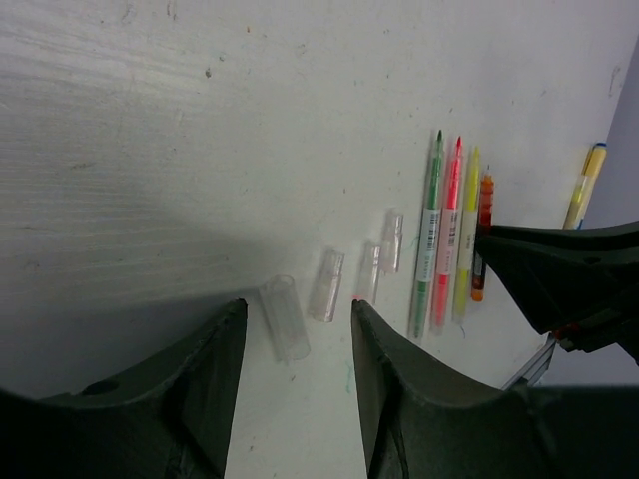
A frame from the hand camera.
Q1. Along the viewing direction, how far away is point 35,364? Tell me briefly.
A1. The depth is 10.4 cm.

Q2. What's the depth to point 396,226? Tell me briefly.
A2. 22.0 cm or so.

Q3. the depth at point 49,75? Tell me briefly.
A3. Point 49,75 sits about 9.0 cm away.

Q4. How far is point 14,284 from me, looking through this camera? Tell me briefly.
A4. Roughly 9.6 cm from the viewpoint.

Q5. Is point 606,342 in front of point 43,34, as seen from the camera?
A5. No.

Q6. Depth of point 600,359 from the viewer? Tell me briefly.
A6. Roughly 69.7 cm.

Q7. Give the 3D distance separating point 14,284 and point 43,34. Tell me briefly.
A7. Roughly 6.0 cm.

